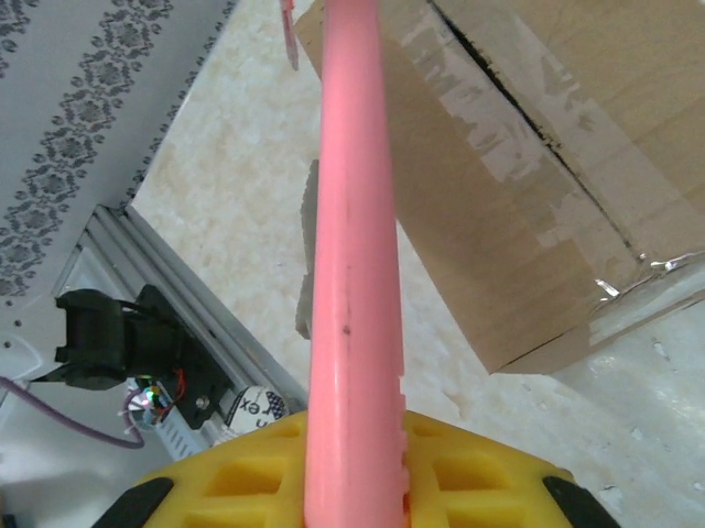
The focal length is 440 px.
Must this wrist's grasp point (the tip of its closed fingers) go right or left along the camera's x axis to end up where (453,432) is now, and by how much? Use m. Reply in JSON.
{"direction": "right", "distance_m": 0.018}

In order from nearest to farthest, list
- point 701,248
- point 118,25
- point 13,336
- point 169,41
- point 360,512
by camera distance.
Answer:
1. point 360,512
2. point 701,248
3. point 13,336
4. point 118,25
5. point 169,41

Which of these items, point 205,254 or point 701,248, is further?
point 205,254

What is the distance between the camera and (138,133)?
0.667m

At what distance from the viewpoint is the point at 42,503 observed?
60.1 centimetres

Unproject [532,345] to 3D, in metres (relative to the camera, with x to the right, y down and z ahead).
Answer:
(0.065, 0.028, 0.157)

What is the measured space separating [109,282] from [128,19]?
0.363 meters

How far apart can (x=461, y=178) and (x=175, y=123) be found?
1.790ft

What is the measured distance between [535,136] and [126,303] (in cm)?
46.1

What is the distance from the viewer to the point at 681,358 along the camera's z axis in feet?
0.867

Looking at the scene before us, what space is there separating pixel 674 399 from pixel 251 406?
0.319 metres

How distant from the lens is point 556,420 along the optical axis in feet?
0.961

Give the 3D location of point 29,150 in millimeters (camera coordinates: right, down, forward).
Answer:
(-438, -161, 581)

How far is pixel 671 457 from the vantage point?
258 millimetres

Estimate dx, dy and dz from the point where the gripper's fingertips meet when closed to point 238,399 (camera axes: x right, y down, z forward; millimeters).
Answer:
(-106, 86, 306)

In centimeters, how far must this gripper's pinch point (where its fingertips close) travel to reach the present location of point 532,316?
9.5

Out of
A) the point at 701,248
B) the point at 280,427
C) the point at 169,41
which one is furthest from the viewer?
the point at 169,41

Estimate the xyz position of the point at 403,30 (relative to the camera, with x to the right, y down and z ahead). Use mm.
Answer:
(26, -121, 219)

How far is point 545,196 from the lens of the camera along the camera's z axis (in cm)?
16.6

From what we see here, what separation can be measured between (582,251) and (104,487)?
617mm

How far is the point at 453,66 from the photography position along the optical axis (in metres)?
0.200

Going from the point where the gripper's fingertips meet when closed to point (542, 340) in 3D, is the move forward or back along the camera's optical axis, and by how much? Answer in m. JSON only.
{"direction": "forward", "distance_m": 0.063}

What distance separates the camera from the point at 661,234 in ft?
0.472

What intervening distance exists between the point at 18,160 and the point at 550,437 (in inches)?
27.63

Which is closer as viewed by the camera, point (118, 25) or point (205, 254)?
point (205, 254)

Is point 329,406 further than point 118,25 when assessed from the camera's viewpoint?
No

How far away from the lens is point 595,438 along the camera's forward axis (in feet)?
0.917
